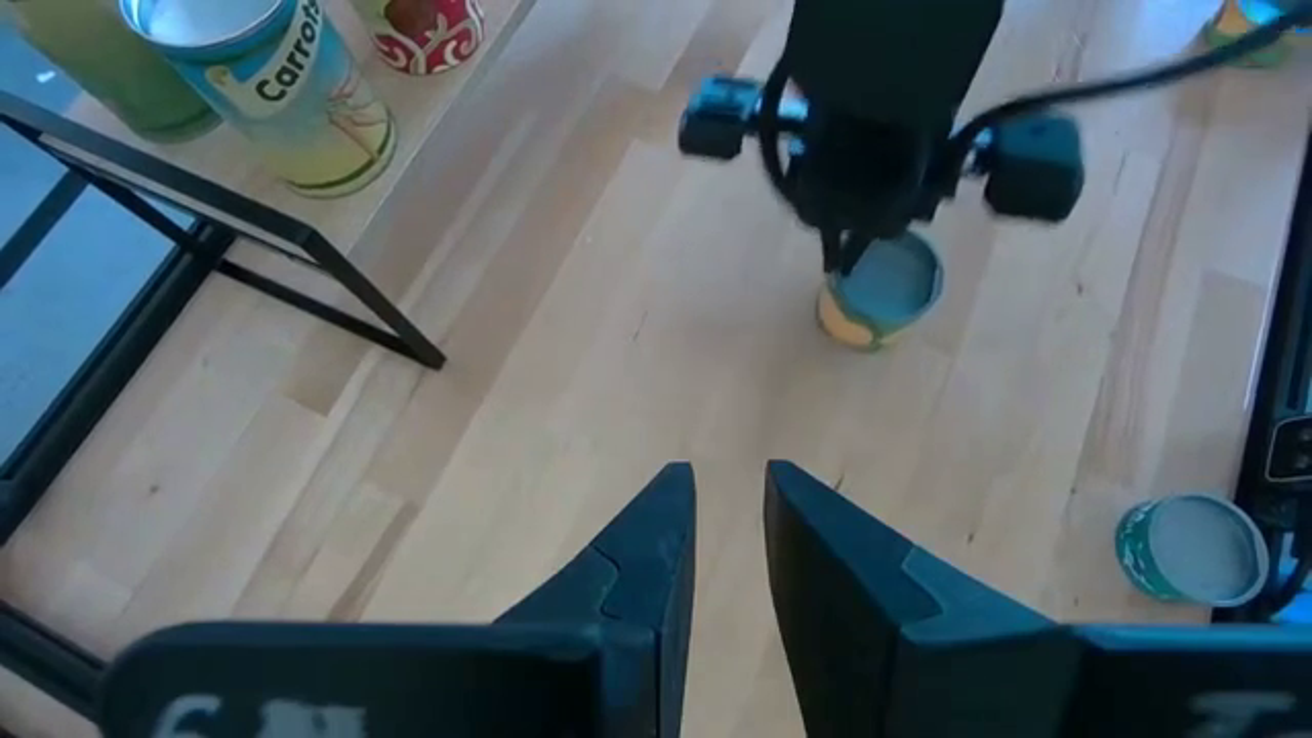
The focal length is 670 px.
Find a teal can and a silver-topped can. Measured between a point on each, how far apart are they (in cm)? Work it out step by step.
Teal can: at (1192, 546), depth ≈ 38.3 cm
Silver-topped can: at (257, 52), depth ≈ 25.9 cm
Difference across the image ≈ 52.1 cm
Depth difference = 38.3 − 25.9 = 12.4 cm
Straight-line distance = √(difference across the image² + depth difference²) = √(52.1² + 12.4²) = 53.6 cm
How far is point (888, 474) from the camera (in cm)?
43.1
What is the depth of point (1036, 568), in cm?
40.9
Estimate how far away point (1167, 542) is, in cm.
38.4
